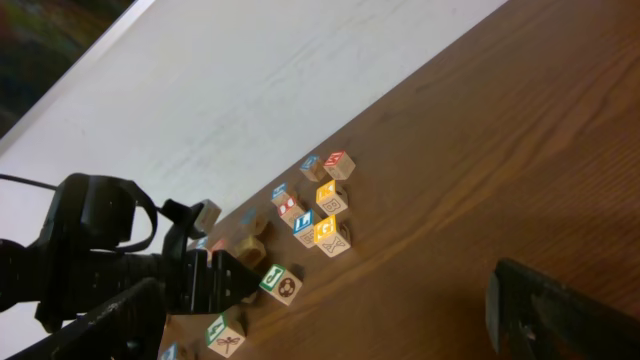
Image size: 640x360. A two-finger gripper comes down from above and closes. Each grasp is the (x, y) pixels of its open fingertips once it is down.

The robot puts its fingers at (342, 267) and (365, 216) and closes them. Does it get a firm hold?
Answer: No

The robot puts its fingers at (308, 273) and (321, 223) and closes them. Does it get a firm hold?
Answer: No

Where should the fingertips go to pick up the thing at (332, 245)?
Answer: [[331, 266], [339, 217]]

